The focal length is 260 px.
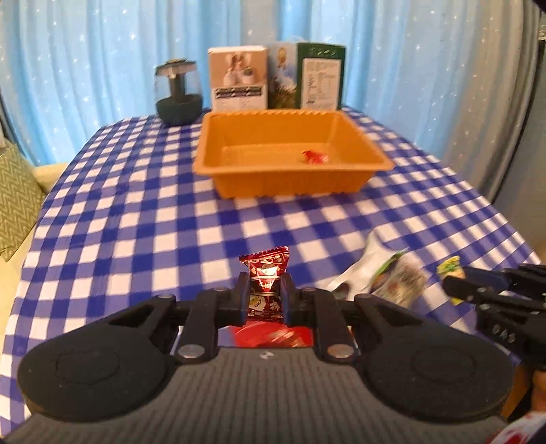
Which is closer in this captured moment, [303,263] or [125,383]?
[125,383]

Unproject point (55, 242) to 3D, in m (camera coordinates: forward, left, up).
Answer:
(0.274, 0.306, -0.039)

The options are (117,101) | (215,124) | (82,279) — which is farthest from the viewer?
(117,101)

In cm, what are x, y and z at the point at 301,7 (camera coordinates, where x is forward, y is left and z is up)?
(63.8, -11.8, 70.0)

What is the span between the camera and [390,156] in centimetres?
47.3

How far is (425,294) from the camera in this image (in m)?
0.234

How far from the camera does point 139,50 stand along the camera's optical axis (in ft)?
2.224

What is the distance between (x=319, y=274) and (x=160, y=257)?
180 mm

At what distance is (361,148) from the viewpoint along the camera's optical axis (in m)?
0.389

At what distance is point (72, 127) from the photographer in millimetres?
847

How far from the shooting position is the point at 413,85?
2.486 ft

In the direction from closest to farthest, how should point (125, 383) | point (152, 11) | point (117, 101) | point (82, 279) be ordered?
point (125, 383), point (82, 279), point (152, 11), point (117, 101)

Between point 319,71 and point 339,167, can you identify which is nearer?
point 339,167

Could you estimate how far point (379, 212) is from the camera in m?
0.343

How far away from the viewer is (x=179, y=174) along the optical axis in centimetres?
40.6

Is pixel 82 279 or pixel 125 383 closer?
pixel 125 383

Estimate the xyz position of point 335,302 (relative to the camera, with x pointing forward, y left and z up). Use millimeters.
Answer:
(89, -26, -32)

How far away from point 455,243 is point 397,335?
32.9 cm

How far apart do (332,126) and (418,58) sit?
631 millimetres

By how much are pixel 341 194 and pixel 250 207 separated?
0.140 metres

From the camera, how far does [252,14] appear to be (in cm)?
57.7

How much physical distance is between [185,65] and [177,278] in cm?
51.5

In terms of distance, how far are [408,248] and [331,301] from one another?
0.830ft
